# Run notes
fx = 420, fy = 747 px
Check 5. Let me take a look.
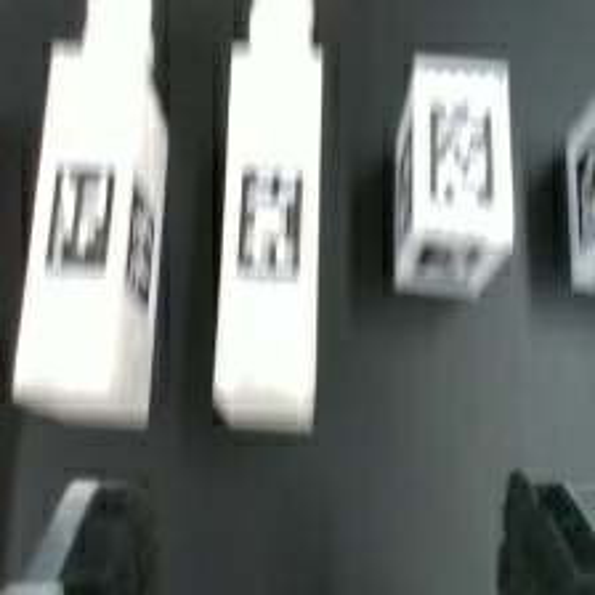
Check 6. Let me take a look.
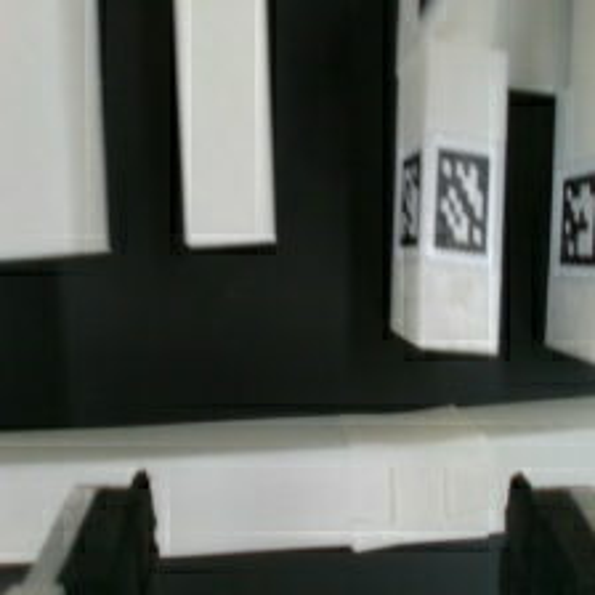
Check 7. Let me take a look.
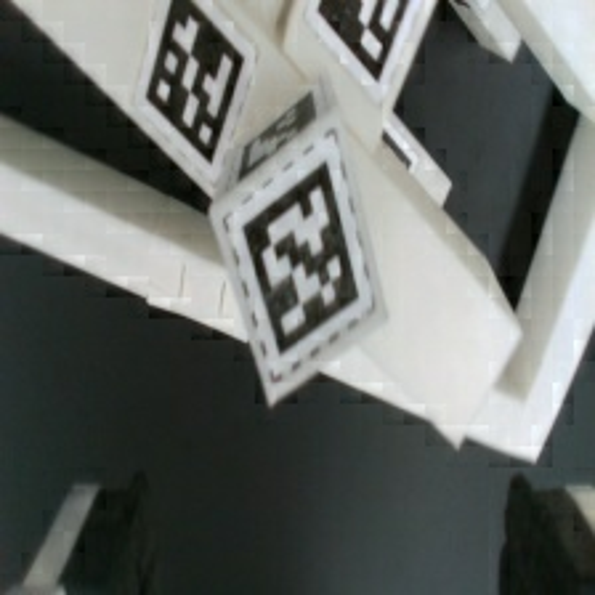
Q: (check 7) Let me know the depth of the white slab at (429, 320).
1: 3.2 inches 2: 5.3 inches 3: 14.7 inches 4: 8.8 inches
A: 2: 5.3 inches
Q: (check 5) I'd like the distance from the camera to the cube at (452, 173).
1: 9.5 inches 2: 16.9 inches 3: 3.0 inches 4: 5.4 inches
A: 4: 5.4 inches
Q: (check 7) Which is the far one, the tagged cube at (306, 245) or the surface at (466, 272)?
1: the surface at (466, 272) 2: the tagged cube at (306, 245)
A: 1: the surface at (466, 272)
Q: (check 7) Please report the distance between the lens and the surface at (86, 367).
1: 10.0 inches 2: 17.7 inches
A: 1: 10.0 inches
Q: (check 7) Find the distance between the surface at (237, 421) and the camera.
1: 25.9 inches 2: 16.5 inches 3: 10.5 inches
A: 3: 10.5 inches
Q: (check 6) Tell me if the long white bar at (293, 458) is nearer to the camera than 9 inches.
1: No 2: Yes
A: 2: Yes
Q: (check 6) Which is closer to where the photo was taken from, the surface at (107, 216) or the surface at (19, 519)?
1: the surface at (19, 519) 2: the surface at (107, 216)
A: 1: the surface at (19, 519)
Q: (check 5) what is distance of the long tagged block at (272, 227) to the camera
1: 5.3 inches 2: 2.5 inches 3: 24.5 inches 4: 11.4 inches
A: 1: 5.3 inches
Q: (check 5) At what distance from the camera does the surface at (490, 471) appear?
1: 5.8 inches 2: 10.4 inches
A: 1: 5.8 inches
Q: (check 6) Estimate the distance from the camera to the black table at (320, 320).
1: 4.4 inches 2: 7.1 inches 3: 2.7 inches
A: 2: 7.1 inches
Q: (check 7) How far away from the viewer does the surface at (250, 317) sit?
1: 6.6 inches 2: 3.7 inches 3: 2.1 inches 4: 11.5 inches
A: 2: 3.7 inches
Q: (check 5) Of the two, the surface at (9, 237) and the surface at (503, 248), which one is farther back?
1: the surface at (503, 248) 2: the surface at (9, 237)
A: 2: the surface at (9, 237)
